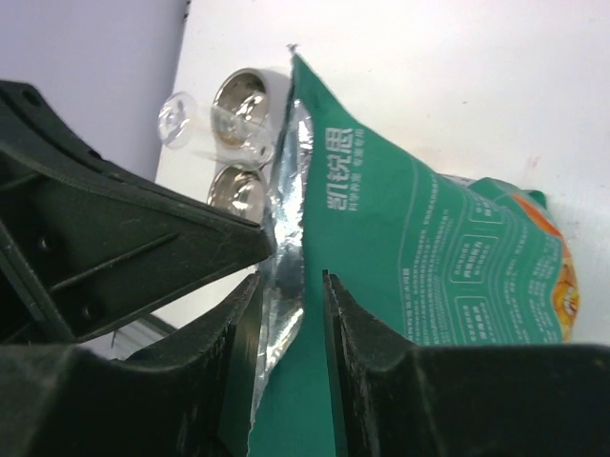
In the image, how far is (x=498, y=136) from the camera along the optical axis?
0.428 metres

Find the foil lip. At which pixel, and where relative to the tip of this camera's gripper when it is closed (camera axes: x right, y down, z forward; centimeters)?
(286, 228), offset (-0.3, -2.0, 0.4)

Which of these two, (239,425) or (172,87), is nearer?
(239,425)

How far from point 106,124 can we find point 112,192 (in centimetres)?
74.5

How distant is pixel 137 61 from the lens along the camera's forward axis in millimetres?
786

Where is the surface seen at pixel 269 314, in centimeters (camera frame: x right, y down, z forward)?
(-1.6, 3.6, 15.8)

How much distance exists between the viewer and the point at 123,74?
76.8cm

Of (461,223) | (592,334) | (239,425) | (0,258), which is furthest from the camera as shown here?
(592,334)

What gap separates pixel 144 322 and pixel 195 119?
1.763 ft

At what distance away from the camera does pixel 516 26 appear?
0.426 m

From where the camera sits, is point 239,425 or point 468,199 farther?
point 468,199

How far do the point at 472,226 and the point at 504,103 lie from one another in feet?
0.963

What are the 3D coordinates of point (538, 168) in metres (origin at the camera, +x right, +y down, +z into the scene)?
(0.251, -0.068, 0.402)

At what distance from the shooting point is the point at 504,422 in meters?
0.030

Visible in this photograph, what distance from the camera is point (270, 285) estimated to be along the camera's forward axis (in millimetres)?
157

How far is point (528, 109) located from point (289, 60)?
376 millimetres

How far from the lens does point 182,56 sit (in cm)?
79.4

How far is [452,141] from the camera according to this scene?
45.8 centimetres
